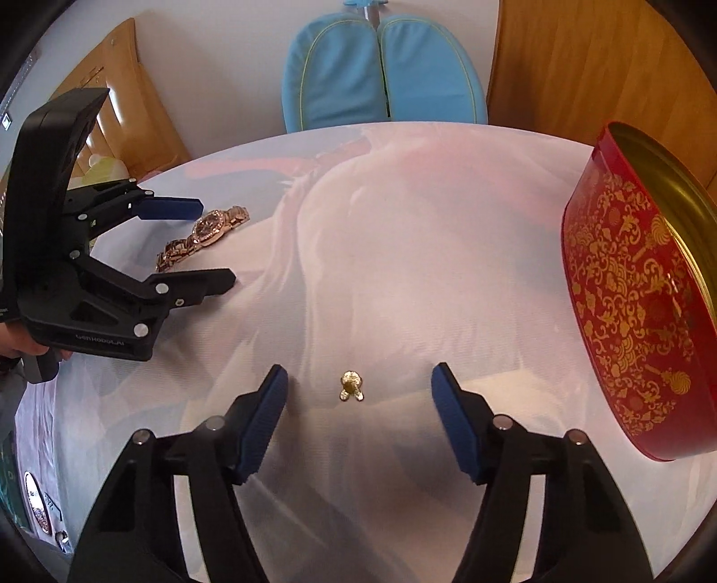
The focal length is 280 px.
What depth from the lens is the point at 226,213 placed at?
0.578 feet

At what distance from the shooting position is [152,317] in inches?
4.02

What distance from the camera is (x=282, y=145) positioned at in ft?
0.726

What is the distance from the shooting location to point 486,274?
0.146 m

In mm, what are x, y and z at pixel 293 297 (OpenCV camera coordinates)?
(-38, -1, 149)

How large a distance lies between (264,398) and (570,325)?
0.538 ft

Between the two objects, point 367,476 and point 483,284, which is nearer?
point 367,476

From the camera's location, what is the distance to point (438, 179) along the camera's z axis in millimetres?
184

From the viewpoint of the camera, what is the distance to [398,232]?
164mm

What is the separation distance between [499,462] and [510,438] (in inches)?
0.39

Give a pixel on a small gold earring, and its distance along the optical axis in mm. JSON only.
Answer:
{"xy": [351, 386], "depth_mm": 124}

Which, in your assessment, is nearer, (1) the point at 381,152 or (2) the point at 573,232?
(2) the point at 573,232

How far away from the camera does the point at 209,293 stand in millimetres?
143

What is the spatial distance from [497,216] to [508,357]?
9.7 centimetres

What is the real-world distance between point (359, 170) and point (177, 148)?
0.886 meters

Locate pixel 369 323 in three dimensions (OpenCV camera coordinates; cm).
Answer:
(0.3, 1.2, 13.9)

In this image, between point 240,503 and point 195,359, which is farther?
point 195,359

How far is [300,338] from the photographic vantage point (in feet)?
0.452
